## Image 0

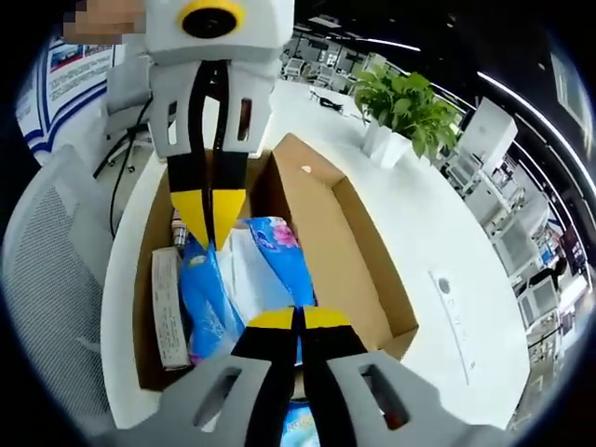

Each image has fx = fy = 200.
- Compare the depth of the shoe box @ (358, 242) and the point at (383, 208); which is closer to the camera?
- The shoe box @ (358, 242)
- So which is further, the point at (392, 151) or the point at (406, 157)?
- The point at (406, 157)
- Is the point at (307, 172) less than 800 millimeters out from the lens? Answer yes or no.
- Yes
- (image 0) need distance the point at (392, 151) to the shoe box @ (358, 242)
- 402 millimeters
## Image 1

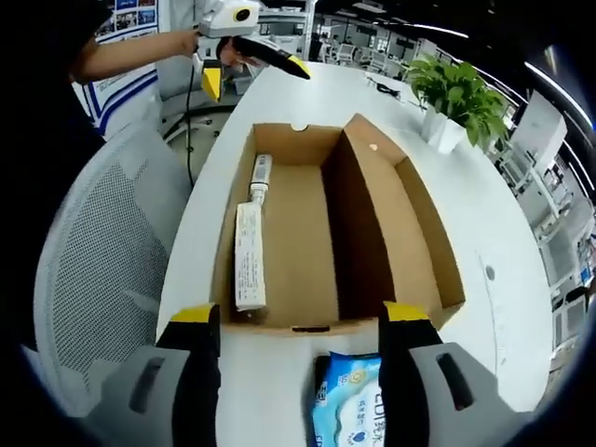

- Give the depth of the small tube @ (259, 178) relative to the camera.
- 294 millimeters
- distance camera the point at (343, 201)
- 287 millimeters
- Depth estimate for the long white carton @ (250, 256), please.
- 186 millimeters
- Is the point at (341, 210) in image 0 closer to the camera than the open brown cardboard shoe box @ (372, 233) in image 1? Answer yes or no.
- No
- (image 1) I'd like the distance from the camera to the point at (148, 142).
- 228 millimeters
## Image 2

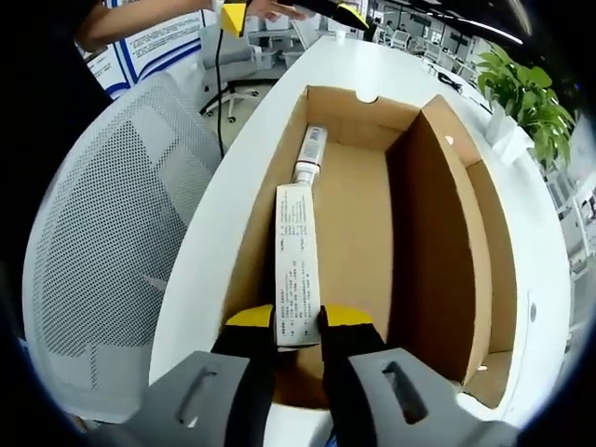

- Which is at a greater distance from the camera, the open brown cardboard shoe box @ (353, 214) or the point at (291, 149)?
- The open brown cardboard shoe box @ (353, 214)
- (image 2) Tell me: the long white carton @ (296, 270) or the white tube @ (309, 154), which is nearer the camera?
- The long white carton
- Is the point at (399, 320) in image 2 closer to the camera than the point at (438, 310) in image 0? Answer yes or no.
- Yes
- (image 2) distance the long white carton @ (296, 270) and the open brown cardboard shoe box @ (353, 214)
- 117 millimeters
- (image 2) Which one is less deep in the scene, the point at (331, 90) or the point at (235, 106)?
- The point at (331, 90)
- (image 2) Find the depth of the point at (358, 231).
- 204 millimeters
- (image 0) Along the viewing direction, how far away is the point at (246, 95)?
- 95 millimeters
